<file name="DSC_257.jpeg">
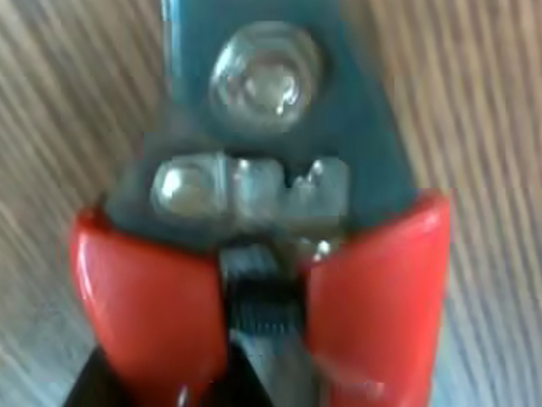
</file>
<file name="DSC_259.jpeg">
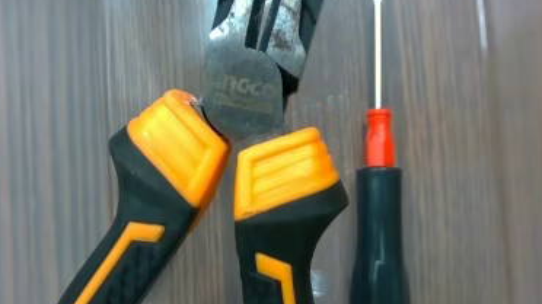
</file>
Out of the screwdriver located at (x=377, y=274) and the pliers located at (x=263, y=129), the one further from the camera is the screwdriver.
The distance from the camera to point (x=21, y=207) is one hundred ninety-eight millimetres.
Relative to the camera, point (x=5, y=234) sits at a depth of one hundred ninety-eight millimetres.
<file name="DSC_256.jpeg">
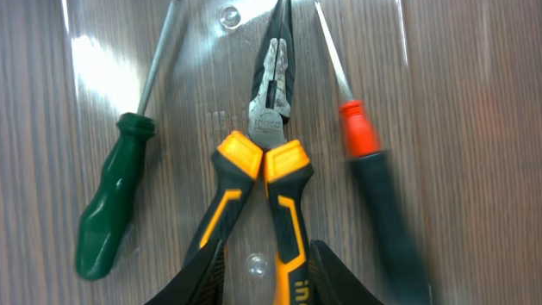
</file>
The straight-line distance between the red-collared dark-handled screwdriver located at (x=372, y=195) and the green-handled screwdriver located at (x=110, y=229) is one hundred eighteen millimetres.
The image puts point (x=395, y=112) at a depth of one hundred thirty-three millimetres.
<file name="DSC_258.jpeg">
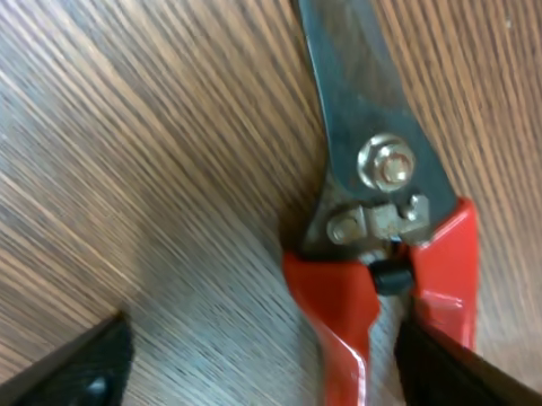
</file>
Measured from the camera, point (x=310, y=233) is ninety-five millimetres away.
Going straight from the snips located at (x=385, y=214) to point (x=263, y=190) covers thirty-one millimetres.
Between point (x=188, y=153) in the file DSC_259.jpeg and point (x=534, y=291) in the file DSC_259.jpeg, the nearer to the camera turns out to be point (x=188, y=153) in the file DSC_259.jpeg.
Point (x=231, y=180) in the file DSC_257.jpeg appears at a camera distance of seventy-seven millimetres.
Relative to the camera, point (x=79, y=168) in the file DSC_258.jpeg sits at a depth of seventy-nine millimetres.
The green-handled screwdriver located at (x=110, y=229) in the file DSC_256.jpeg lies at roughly one hundred twenty-one millimetres from the camera.
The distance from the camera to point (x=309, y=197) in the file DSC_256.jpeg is one hundred thirty-four millimetres.
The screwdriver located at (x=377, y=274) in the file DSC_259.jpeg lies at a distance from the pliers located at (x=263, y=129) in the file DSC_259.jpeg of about one hundred twelve millimetres.
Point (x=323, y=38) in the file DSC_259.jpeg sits two hundred one millimetres from the camera.
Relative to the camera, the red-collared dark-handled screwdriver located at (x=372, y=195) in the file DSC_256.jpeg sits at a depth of one hundred twenty-eight millimetres.
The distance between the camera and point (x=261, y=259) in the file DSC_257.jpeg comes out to eighty-two millimetres.
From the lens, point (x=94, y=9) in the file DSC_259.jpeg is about two hundred three millimetres away.
